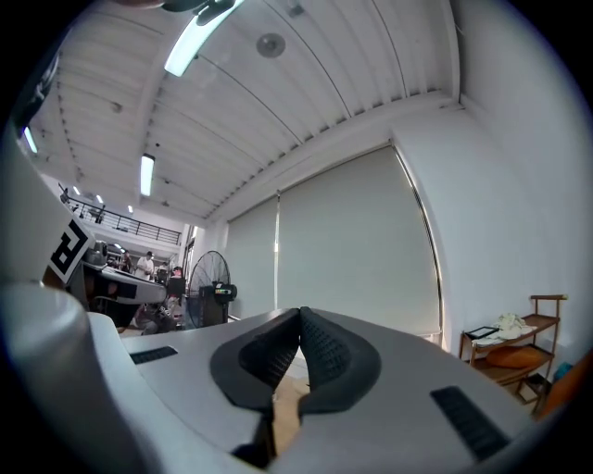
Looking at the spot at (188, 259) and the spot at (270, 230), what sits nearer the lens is the spot at (270, 230).
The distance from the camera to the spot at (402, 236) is 1.19 m.
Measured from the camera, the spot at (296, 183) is 2.30 m away.
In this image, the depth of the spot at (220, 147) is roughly 1.89 m.
